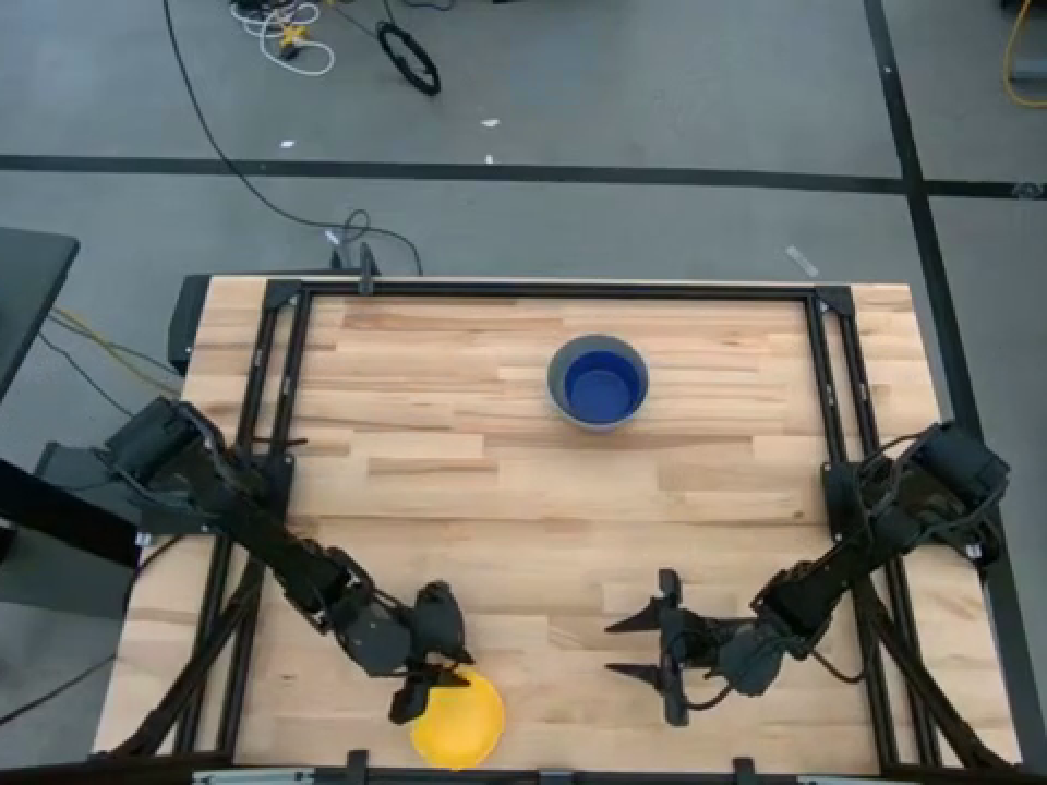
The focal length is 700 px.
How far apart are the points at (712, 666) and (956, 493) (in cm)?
34.2
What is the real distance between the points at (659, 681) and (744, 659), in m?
0.134
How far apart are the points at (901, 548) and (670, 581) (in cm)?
28.8
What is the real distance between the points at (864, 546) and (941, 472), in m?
0.104
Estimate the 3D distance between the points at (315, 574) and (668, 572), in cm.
42.5
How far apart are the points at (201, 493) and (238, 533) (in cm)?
5.7
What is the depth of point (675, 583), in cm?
87.1
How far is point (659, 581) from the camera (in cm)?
87.3
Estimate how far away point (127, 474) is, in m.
0.656
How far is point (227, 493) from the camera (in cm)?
67.6
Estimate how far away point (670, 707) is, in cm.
79.7
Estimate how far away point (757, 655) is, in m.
0.736
